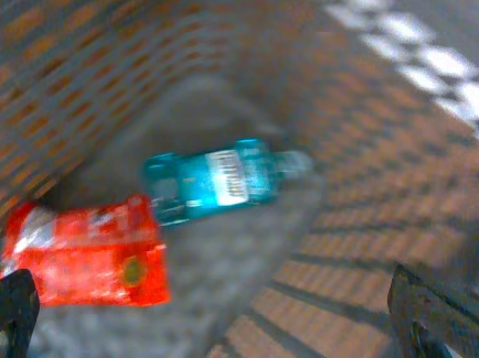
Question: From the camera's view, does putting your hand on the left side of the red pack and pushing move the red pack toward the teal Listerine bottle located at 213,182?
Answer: yes

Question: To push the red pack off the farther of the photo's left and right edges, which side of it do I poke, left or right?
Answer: left

